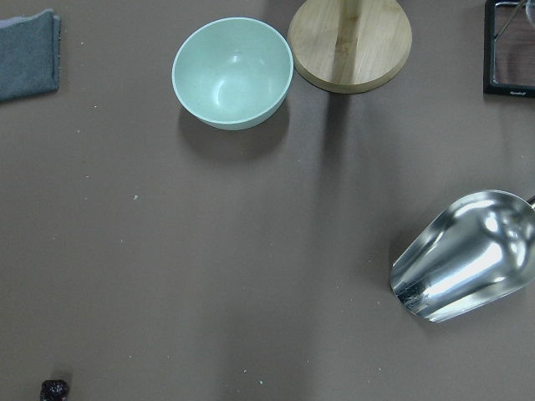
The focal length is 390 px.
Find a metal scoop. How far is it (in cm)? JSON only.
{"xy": [472, 256], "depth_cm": 37.1}
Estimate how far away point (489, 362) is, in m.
0.369
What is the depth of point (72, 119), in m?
0.490
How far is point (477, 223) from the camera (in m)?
0.376
